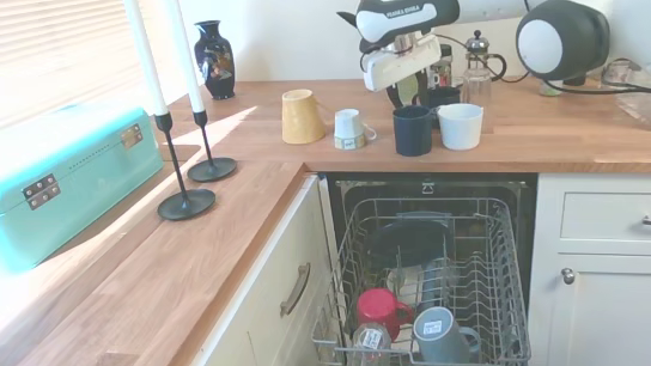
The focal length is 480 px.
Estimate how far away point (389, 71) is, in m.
1.07
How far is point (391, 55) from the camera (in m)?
1.06
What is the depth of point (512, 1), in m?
0.69
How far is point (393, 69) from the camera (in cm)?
107.1
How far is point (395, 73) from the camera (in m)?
1.08
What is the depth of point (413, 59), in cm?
109.3
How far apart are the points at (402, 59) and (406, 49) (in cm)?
2.8
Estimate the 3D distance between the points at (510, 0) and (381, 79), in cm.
41.9
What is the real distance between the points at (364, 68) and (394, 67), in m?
0.07
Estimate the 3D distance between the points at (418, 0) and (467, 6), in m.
0.09
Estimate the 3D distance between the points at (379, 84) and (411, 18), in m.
0.27
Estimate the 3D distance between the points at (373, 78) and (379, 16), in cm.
20.5
